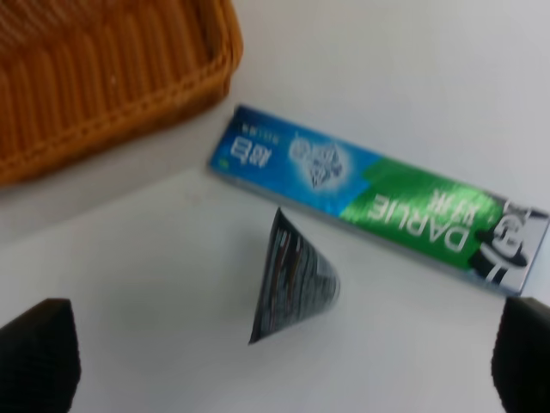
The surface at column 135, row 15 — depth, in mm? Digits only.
483
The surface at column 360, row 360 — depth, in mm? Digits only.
382
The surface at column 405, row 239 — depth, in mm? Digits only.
351
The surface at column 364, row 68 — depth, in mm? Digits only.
433
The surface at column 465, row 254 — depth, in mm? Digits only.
339
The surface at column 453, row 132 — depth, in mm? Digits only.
403
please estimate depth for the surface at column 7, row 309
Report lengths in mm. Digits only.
463
